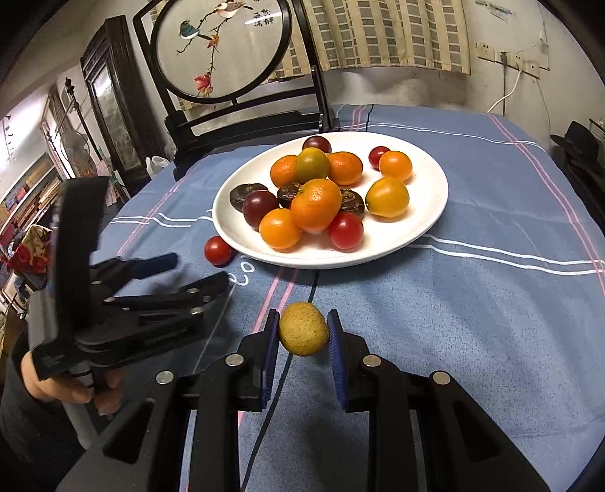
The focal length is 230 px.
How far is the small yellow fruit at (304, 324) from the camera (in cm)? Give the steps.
Physical size ≈ 2.7 cm
Endpoints: (304, 301), (304, 356)
Size in pixels = 356 - 301 = 55 px
Distance from the camera = focal length · physical size / size in pixels = 230 · 2.7 / 55 = 11.3 cm
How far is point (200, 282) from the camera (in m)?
0.166
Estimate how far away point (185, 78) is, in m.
0.322
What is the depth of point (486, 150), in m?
0.273
